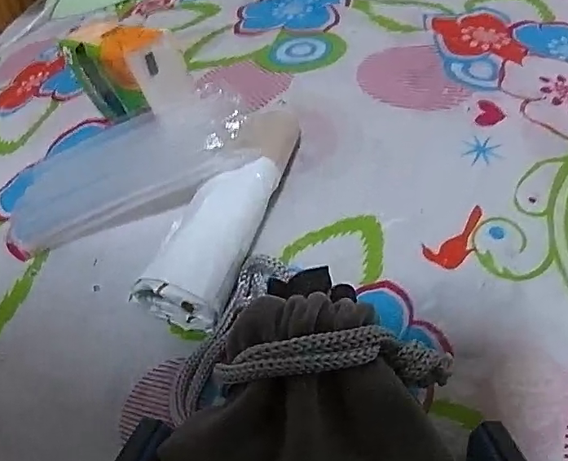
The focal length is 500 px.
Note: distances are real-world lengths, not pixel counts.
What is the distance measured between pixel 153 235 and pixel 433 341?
10.8 cm

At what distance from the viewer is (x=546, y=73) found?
0.722 feet

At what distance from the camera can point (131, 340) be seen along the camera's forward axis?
0.506 feet

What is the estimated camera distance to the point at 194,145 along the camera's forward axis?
0.609 feet

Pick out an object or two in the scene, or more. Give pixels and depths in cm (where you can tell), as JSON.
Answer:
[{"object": "lighter grey cord", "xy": [326, 351]}, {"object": "tablecloth", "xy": [407, 199], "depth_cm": 17.5}, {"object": "pouch", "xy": [310, 443], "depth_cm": 9.1}]

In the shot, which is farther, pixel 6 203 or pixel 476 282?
pixel 6 203

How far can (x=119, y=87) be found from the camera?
20.3cm

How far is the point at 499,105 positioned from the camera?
205 millimetres

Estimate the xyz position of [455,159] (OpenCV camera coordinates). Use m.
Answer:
(0.066, -0.029, 0.185)

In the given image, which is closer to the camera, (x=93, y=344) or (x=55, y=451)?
(x=55, y=451)

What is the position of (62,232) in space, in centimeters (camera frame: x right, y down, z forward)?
(-8.8, -0.1, 18.6)

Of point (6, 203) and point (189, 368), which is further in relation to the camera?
point (6, 203)

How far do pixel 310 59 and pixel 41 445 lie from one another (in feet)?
0.713

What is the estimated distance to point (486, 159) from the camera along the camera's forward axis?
0.600ft

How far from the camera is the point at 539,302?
0.137 meters

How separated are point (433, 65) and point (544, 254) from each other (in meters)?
0.126

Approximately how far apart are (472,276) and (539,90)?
0.397ft

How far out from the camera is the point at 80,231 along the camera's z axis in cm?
18.8
